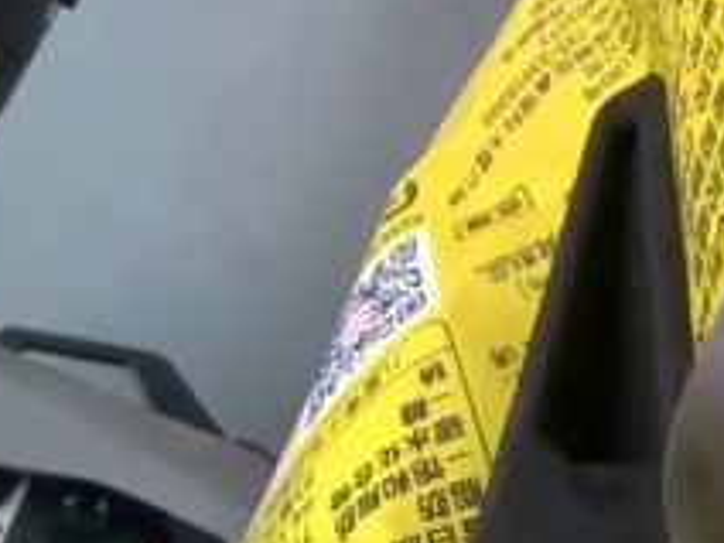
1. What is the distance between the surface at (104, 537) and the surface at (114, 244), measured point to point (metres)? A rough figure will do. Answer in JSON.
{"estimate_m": 0.4}
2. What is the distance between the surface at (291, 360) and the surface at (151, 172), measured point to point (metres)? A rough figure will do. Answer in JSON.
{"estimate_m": 0.3}
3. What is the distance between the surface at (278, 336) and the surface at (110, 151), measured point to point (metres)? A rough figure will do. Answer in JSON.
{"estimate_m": 0.3}
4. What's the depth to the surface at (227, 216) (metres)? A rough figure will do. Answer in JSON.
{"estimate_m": 1.4}
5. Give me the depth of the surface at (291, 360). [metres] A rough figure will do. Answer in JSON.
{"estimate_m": 1.3}
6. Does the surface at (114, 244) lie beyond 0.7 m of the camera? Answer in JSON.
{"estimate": true}
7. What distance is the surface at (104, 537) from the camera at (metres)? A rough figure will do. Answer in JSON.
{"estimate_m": 0.9}
